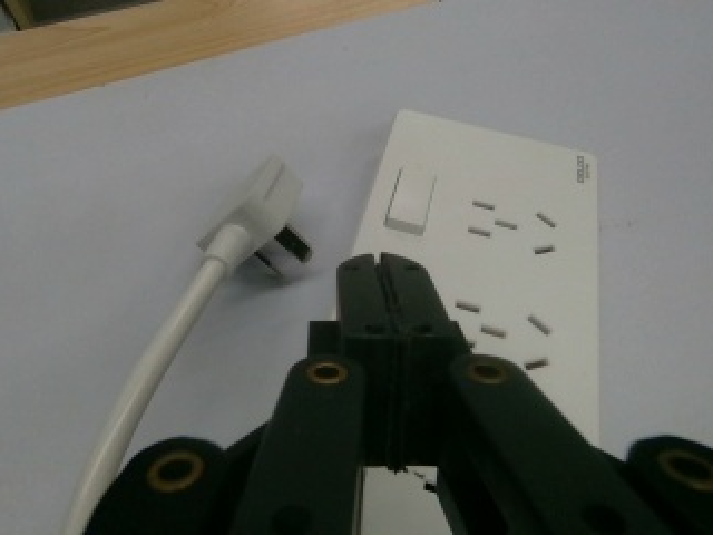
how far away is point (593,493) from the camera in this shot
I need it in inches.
2 inches.
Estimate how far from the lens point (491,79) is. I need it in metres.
0.26 metres.
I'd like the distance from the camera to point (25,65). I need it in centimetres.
27 centimetres.
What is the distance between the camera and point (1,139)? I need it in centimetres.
21 centimetres.
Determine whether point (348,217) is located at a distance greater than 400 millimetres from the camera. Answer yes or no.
No.
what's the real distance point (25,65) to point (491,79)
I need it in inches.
10 inches.
